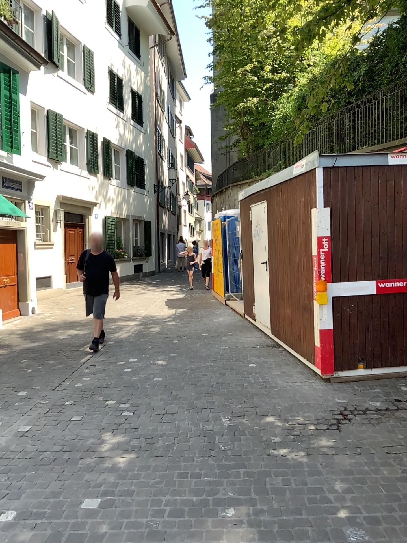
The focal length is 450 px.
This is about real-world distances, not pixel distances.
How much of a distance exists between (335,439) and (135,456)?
1538 millimetres

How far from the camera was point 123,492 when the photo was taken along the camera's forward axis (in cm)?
290

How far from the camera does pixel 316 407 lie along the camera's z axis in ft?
13.8

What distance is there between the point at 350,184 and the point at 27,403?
13.3 ft

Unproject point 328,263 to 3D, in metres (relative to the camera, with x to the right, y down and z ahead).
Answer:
(1.33, -0.07, 4.85)

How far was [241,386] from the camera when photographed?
487cm

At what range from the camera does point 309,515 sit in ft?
8.50

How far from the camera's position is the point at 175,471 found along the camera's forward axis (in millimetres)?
3143

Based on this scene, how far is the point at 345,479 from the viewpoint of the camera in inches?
116

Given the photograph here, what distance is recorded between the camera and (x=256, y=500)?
9.04ft

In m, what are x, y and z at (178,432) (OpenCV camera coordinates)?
(-0.22, 1.36, 3.77)

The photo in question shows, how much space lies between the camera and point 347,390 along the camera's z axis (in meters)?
4.60

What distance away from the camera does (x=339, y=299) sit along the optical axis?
4.87 meters

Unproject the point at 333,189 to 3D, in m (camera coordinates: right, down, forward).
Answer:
(1.38, -0.87, 4.88)

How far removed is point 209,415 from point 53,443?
1.35m
